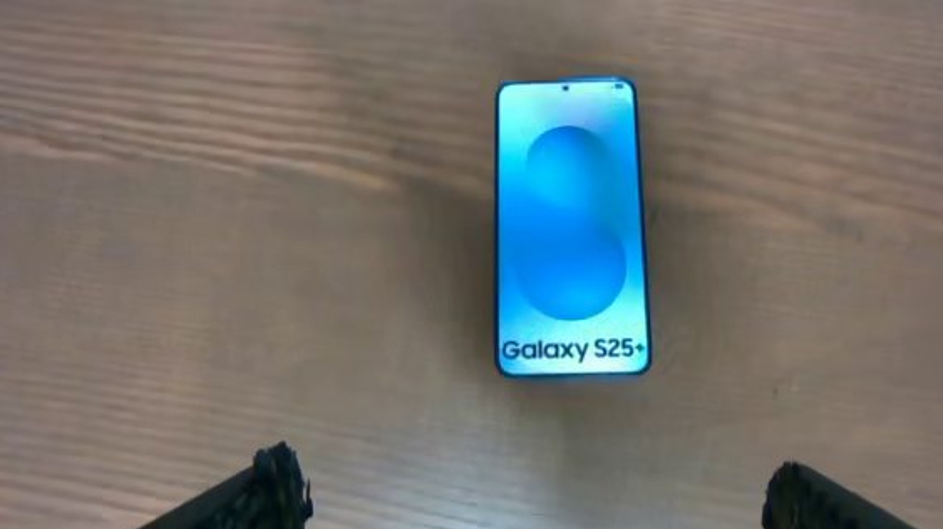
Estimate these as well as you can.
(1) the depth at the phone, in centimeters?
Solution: 27.0 centimetres
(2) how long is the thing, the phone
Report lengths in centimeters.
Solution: 15.3 centimetres
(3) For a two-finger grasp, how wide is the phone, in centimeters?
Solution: 7.2 centimetres
